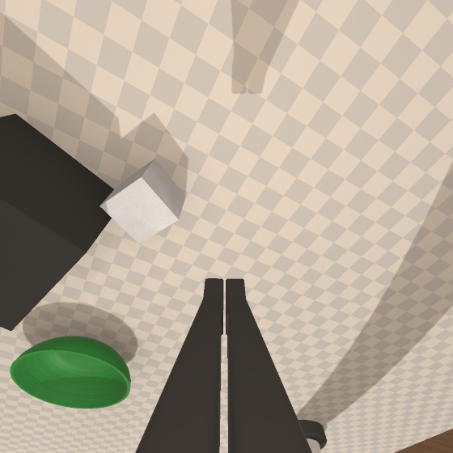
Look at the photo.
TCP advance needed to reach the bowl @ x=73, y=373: 9.6 centimeters.
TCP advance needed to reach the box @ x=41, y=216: 2.9 centimeters.
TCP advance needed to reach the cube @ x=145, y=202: 5.7 centimeters.
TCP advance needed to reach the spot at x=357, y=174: 9.3 centimeters.
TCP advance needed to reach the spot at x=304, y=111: 9.1 centimeters.
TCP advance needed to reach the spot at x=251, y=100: 9.1 centimeters.
